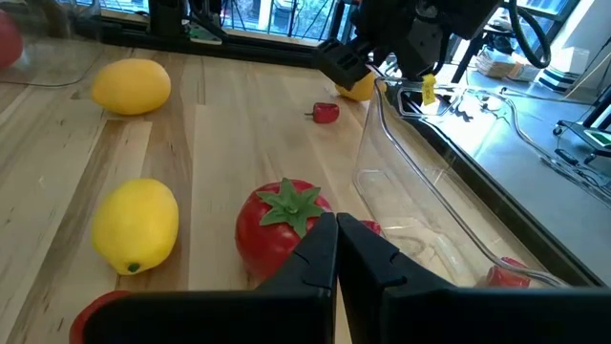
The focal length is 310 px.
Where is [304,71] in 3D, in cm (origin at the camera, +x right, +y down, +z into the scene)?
(-1.5, -18.9, 57.5)

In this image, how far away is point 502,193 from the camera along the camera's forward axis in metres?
0.35

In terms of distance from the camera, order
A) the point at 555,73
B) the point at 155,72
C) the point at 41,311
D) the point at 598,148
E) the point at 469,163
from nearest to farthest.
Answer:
the point at 41,311 → the point at 155,72 → the point at 469,163 → the point at 598,148 → the point at 555,73

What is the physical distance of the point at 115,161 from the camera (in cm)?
28.2

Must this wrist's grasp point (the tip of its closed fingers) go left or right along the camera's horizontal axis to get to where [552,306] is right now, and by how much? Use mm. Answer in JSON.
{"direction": "right", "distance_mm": 17}

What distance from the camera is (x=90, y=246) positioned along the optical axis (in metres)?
0.21

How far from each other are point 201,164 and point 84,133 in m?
0.12

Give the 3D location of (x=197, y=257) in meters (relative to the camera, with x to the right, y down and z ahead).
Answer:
(-0.084, 0.061, 0.225)

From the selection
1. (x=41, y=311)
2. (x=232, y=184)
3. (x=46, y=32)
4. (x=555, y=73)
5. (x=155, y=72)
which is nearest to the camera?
(x=41, y=311)

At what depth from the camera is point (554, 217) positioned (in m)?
0.34

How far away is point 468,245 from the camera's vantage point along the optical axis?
29.9 centimetres

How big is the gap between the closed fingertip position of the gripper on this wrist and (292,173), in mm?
220

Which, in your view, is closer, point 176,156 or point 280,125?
point 176,156

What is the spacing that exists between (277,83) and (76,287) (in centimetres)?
39.0

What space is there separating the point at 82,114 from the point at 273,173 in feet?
0.70

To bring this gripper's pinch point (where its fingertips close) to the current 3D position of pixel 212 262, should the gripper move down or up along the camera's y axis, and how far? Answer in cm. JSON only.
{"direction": "down", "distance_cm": 4.6}

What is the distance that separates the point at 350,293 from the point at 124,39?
0.55 meters

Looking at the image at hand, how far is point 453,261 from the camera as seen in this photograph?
0.28 metres

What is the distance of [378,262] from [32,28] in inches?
21.76

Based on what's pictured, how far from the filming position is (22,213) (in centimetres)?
22.0

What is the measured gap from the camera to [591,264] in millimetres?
287

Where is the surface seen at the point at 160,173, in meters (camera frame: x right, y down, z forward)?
(-0.139, 0.000, 0.283)

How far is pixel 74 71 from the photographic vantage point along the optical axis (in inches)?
15.35

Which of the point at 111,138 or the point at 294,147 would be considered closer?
the point at 111,138

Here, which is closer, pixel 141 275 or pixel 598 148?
pixel 141 275

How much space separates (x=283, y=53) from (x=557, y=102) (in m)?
4.57

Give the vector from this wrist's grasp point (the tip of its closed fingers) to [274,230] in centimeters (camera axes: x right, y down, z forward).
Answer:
(-3.3, 1.6, 7.9)
